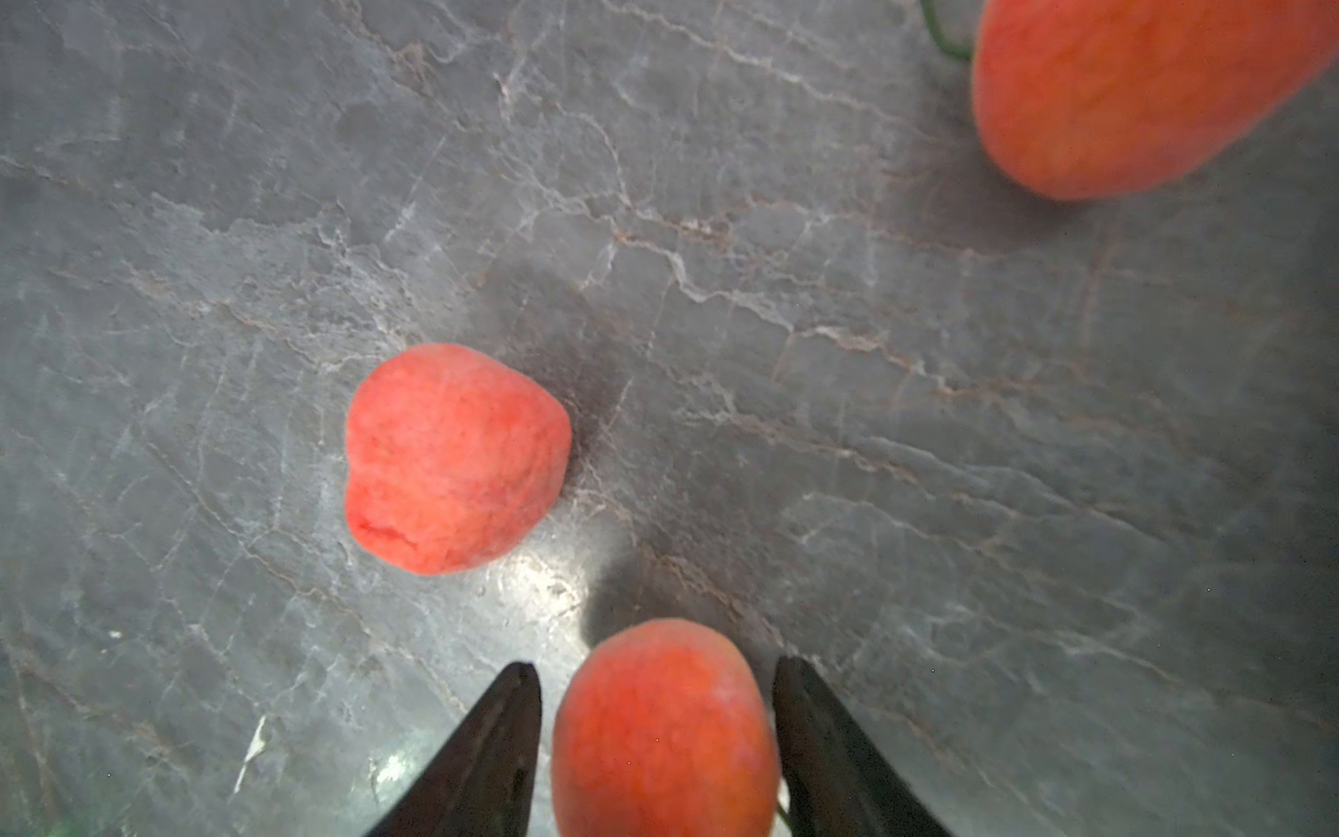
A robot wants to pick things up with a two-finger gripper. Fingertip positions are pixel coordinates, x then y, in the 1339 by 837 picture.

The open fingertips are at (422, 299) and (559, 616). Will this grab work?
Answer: Yes

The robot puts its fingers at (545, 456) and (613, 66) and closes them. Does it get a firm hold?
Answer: No

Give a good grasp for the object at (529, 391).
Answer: [[493, 235], [508, 655]]

